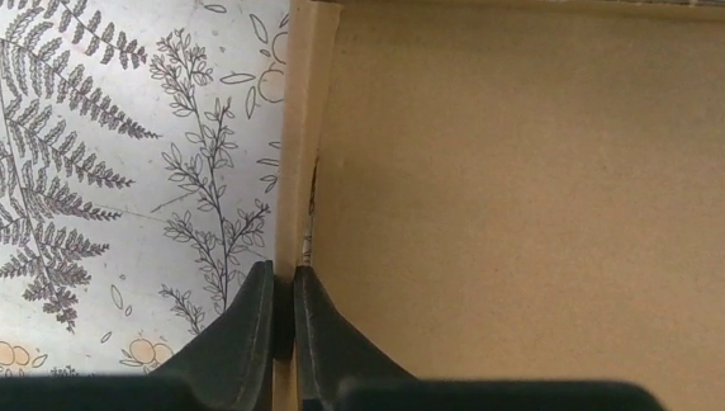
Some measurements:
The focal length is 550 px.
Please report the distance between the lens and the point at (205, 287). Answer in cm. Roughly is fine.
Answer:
17
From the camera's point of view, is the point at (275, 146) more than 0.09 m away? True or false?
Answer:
True
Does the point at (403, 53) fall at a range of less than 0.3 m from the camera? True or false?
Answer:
True
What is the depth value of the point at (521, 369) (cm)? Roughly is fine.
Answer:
17
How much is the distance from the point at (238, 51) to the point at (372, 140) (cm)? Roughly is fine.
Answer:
4
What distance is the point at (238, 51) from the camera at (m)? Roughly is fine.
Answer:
0.14
